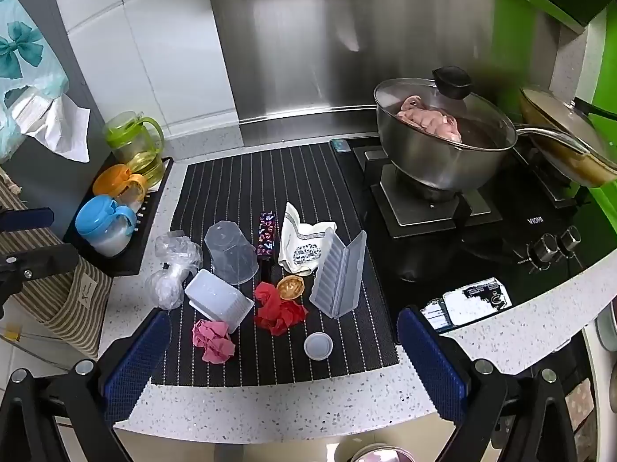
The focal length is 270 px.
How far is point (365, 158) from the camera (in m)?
0.481
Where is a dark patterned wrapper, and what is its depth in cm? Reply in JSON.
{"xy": [267, 235], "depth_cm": 37.7}
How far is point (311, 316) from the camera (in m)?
0.321
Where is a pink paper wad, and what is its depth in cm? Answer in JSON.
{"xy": [214, 341], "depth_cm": 27.3}
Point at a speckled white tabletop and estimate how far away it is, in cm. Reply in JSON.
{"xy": [283, 407], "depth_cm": 25.6}
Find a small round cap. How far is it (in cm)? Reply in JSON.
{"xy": [318, 345], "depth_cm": 29.3}
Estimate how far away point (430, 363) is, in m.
0.076
